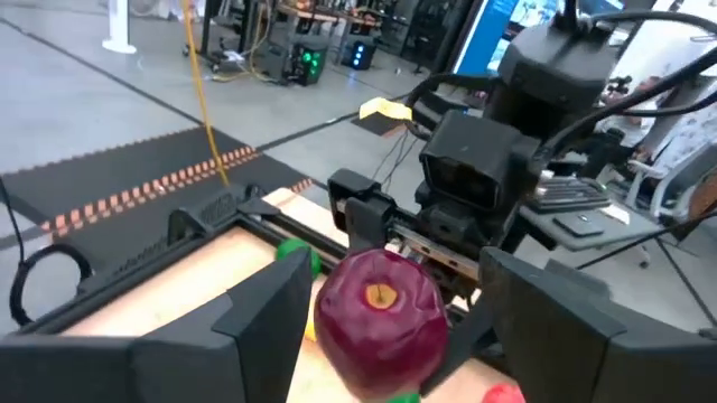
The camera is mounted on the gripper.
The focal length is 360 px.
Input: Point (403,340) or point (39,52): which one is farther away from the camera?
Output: point (39,52)
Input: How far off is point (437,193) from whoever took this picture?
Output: 0.23m
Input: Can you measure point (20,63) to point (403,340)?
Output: 3.77m
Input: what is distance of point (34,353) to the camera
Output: 0.04m
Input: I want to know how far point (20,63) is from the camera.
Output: 2.69m
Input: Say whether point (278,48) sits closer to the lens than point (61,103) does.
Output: nope
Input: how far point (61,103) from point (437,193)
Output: 3.04m
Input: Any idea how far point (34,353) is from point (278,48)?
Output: 4.54m
